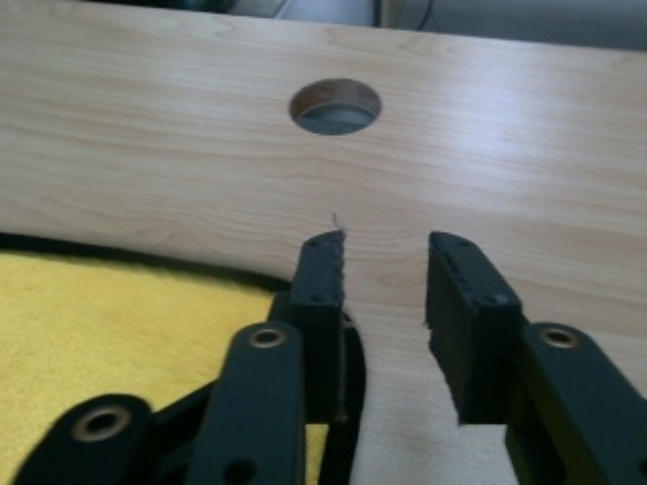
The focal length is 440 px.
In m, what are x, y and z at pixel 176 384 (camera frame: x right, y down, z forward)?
(-0.049, 0.048, 0.151)

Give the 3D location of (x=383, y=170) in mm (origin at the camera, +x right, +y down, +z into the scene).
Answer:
(28, -34, 205)

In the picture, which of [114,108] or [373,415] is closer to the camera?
[373,415]

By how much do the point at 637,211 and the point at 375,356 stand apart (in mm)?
132

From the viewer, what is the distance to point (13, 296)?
0.18 meters

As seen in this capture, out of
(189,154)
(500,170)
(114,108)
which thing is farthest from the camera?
(114,108)

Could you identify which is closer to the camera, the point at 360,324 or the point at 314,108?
the point at 360,324

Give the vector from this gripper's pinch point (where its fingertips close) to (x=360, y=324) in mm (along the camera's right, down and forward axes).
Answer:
(-2, 23, 48)

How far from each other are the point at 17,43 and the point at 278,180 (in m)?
0.23

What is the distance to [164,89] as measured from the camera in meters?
0.26

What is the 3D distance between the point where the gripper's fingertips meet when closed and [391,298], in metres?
0.06

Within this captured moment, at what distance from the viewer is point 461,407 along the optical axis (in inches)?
3.04

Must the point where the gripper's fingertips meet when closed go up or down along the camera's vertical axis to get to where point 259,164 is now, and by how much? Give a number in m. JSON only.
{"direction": "up", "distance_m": 0.044}

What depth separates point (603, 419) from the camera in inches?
2.03

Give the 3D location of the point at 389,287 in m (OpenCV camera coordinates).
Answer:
(0.025, 0.017, 0.167)

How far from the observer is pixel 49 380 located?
0.512 feet

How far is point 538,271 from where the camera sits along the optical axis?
0.17m

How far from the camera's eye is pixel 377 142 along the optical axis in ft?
0.71

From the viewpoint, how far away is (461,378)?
77mm

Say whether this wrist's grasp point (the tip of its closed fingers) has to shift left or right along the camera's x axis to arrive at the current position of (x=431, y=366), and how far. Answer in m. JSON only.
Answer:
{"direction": "right", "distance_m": 0.021}

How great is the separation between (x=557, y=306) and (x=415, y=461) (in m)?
0.08

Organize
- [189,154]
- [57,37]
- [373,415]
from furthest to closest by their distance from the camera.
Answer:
1. [57,37]
2. [189,154]
3. [373,415]

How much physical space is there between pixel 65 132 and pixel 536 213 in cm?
23.8

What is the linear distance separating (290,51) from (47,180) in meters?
0.15

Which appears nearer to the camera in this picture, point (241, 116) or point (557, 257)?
point (557, 257)

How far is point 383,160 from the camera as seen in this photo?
0.21 metres

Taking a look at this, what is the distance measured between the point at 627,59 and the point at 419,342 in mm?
223
